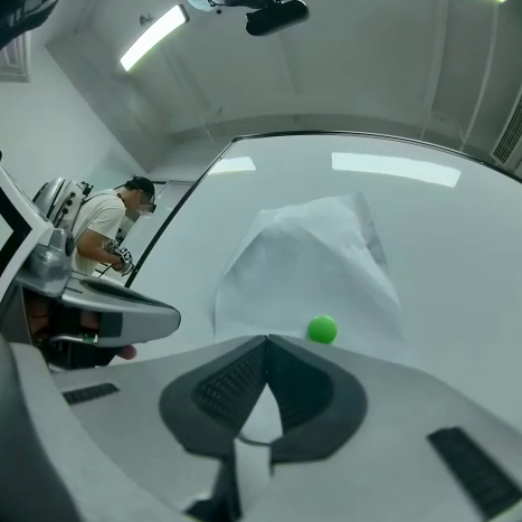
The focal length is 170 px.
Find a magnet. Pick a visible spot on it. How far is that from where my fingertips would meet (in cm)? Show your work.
Where the fingertips would meet: pixel (255, 330), depth ≈ 10.7 cm
Magnet: pixel (322, 329), depth ≈ 15.2 cm
Forward = object depth - fingertip depth = 15.2 - 10.7 = 4.5 cm
Right of the fingertips ≈ 6.2 cm
Down from the fingertips ≈ 2.3 cm
Straight-line distance = sqrt(forward^2 + right^2 + down^2) = sqrt(4.5^2 + 6.2^2 + 2.3^2) = 8.0 cm
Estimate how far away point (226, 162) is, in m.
0.39
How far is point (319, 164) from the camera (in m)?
0.28
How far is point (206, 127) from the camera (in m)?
2.31
